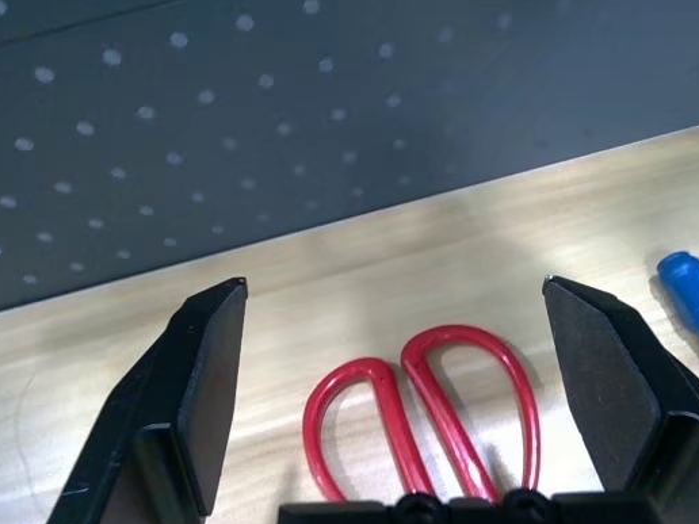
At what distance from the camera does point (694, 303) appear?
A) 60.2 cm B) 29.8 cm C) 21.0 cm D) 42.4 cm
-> C) 21.0 cm
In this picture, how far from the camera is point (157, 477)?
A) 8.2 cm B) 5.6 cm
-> A) 8.2 cm
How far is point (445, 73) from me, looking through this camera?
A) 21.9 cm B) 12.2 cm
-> A) 21.9 cm
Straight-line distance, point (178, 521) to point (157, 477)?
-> 1.2 cm.
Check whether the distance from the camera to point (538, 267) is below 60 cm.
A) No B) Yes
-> B) Yes
